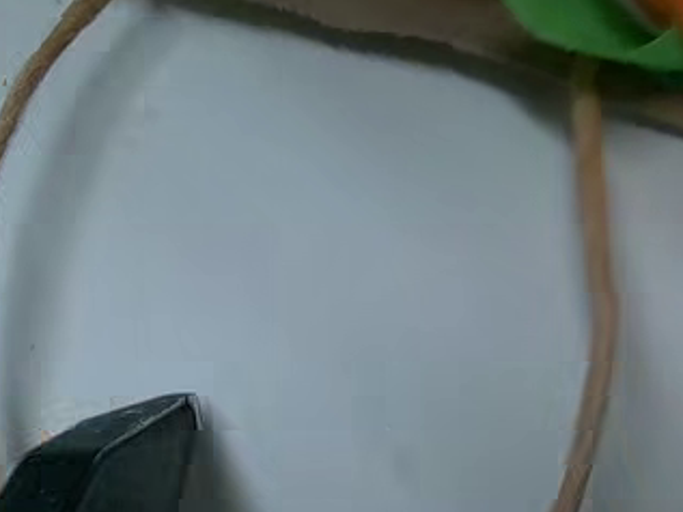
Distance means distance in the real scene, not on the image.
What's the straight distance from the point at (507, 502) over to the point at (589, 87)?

approx. 64 mm

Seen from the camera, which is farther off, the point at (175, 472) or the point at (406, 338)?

the point at (406, 338)

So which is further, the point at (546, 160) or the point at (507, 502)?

the point at (546, 160)

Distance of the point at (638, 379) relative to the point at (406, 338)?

approx. 30 mm

